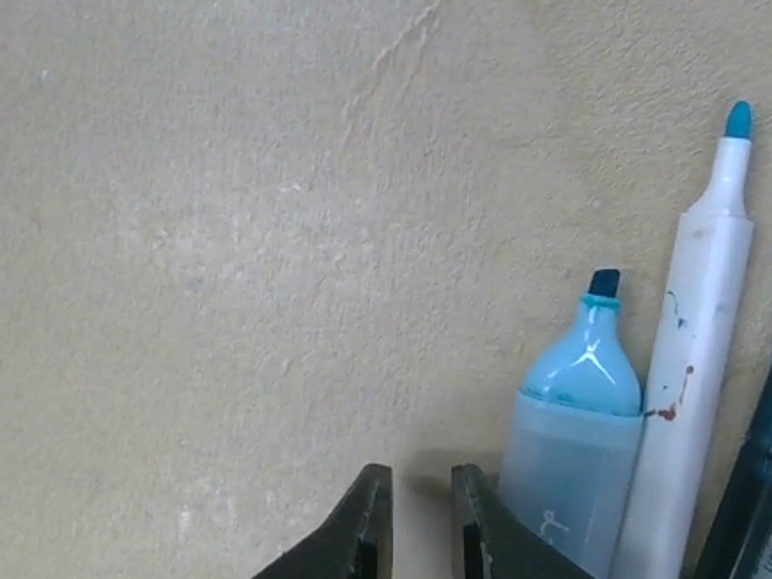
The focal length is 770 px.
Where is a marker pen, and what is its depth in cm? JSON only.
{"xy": [712, 243], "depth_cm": 13.2}
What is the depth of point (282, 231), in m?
0.16
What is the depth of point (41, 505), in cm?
17.9
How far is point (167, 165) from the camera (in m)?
0.16
